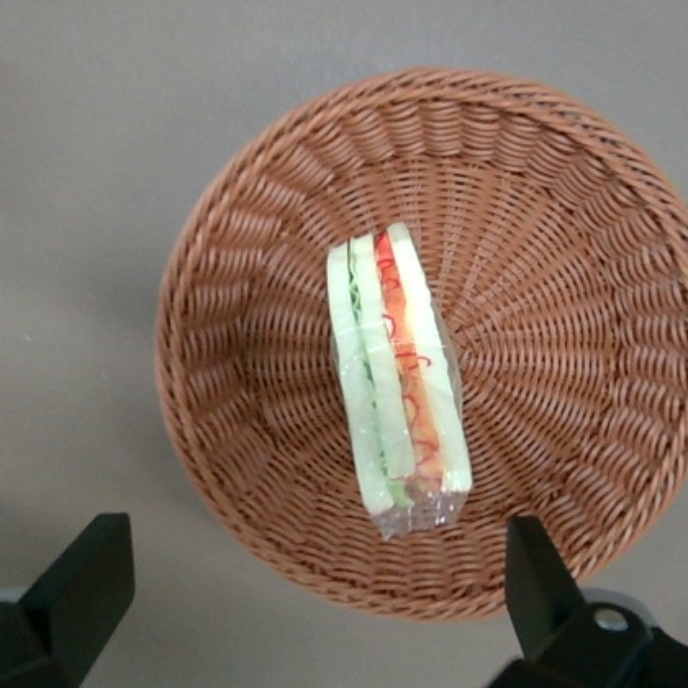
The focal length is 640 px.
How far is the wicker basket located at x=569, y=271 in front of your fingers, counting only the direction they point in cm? It's 20.7 centimeters.
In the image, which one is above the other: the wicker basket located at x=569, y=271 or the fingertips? In the image, the wicker basket located at x=569, y=271 is above the fingertips.
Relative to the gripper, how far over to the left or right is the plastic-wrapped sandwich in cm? Should be 2.5 centimeters right.
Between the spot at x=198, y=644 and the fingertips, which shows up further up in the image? The fingertips are further up in the image.
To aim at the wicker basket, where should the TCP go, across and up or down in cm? The move is 12.6 centimeters right and 4.7 centimeters up.
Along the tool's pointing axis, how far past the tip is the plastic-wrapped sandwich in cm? The plastic-wrapped sandwich is 13.0 centimeters ahead.
